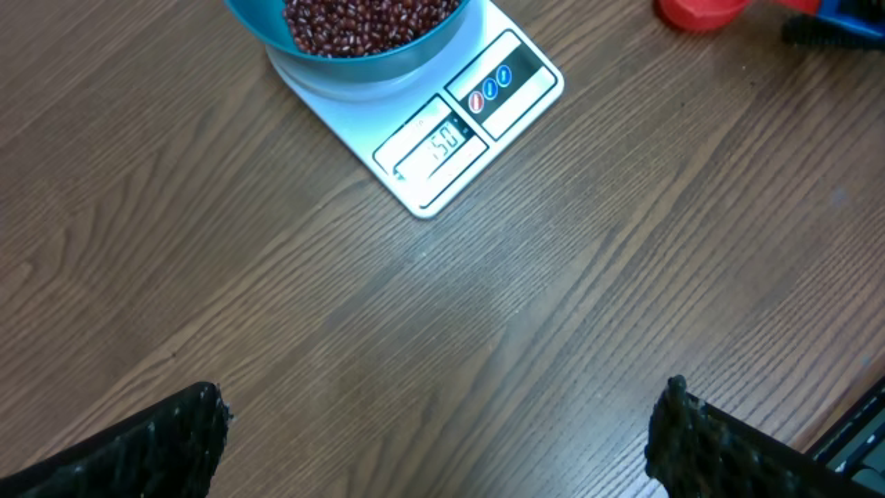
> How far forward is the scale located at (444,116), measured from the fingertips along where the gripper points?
About 26.7 centimeters, forward only.
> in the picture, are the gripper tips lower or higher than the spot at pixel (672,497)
The gripper tips are higher in the picture.
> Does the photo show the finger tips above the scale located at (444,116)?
No.
